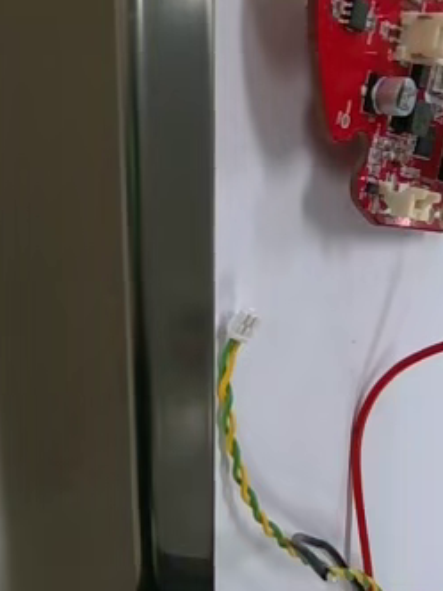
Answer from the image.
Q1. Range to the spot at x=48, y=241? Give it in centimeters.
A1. Estimated at 11.2 centimeters.

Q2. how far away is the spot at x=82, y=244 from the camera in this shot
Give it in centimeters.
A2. Approximately 11.6 centimeters.

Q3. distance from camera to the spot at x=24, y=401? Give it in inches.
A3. Maybe 4.6 inches.

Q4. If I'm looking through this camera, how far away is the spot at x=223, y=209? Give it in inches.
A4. I'd estimate 5.2 inches.

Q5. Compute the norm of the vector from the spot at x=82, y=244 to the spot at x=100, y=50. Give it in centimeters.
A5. About 3.1 centimeters, straight-line.

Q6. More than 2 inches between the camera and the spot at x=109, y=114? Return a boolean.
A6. true

